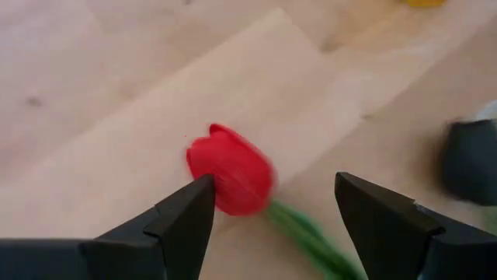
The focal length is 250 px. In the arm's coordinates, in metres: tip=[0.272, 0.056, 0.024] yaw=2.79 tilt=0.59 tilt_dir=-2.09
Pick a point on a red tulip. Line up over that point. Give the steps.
Red tulip: at (223, 155)
Spot straight below the gripper: (269, 187)
Gap right in the image ≈ -0.022 m
Gap up in the image ≈ 0.014 m
Image right, in the arm's axes = (cos(yaw), sin(yaw)) = (cos(2.79), sin(2.79)) = (-0.939, 0.344)
Image up, in the arm's axes = (-sin(yaw), cos(yaw)) = (-0.344, -0.939)
Move = gap right · image right + gap up · image up = -0.022 · (-0.939, 0.344) + 0.014 · (-0.344, -0.939) = (0.016, -0.021) m
Goal = tip + move = (0.272, 0.056) + (0.016, -0.021) = (0.288, 0.035) m
Length of the move = √(0.016² + (-0.021)²) = 0.026 m
Lined up before moving (within 0.02 m)? 0.026 ≥ 0.02, so no
